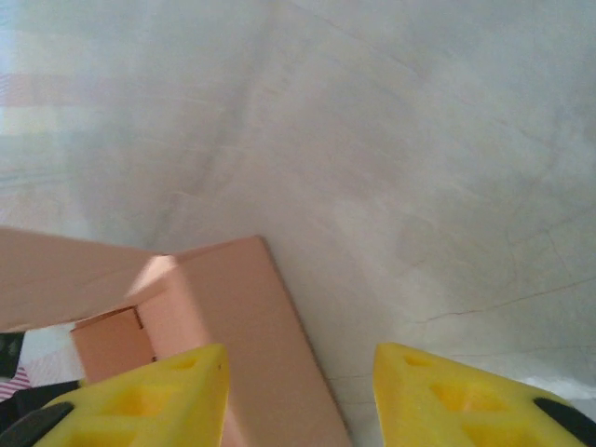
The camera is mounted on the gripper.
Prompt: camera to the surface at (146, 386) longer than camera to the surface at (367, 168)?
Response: No

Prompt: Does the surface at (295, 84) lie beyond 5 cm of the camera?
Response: Yes

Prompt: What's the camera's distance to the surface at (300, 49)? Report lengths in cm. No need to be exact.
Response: 11 cm

